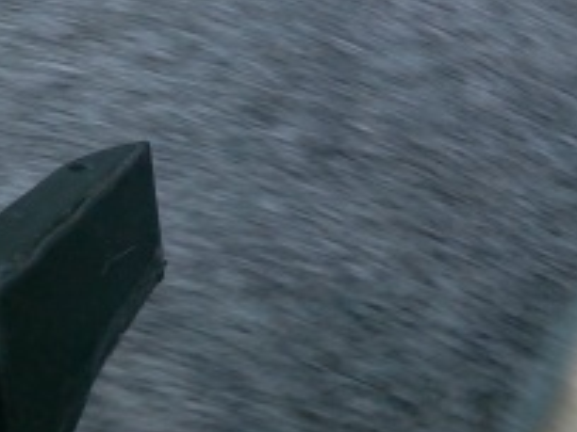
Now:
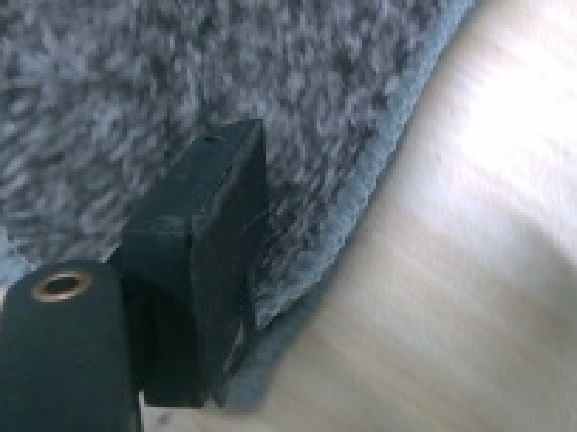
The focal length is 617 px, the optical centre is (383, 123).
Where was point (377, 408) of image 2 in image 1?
out of view
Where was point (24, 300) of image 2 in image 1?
on the gripper
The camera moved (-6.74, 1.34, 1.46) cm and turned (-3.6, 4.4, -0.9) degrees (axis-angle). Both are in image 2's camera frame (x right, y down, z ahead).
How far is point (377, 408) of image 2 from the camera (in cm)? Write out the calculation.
In image 1: out of view, so can't triangulate
Estimated depth ~ 10.2 cm
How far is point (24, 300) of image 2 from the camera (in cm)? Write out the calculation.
In image 1: it moves with the camera, so can't triangulate
Estimated depth ~ 6.1 cm
